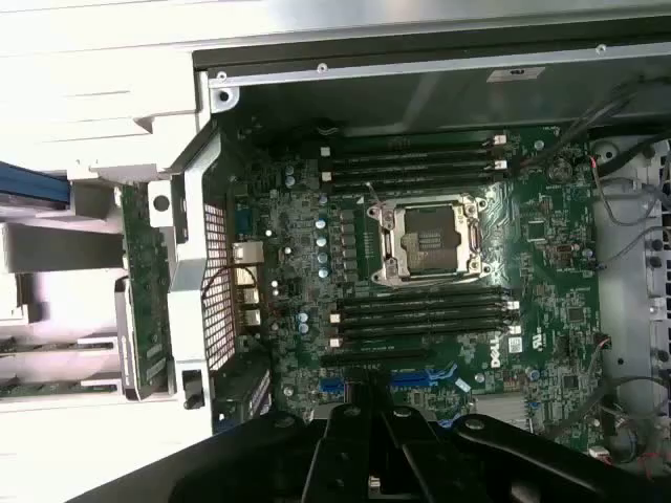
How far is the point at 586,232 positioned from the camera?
35.5 centimetres

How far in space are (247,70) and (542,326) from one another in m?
0.31

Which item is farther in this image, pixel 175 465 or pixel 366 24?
pixel 366 24

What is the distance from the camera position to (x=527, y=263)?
1.169 feet

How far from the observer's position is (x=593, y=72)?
0.23 meters

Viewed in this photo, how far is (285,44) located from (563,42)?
14.2cm

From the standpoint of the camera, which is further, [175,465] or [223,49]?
[223,49]

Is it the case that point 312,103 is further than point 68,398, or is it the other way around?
point 68,398

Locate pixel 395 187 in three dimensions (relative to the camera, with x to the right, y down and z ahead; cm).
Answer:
(5.3, -6.0, 35.5)

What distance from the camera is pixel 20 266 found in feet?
0.79

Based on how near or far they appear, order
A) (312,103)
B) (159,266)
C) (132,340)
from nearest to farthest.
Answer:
(312,103) → (132,340) → (159,266)

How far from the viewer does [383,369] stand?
36.0cm

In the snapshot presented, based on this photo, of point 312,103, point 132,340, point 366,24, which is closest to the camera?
point 366,24

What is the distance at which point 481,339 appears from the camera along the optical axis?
14.10 inches

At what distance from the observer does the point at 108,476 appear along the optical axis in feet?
1.25

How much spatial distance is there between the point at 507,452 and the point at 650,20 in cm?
23.4

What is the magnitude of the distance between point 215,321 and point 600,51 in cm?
27.1

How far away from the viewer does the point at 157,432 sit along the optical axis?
0.38 m

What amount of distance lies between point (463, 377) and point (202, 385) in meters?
0.24

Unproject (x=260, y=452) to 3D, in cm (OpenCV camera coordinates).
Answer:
(-1.6, 4.3, 9.1)

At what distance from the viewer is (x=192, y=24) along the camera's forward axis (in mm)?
216

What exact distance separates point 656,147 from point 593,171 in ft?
0.22

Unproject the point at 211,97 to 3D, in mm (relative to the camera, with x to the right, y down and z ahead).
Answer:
(-63, -81, 209)
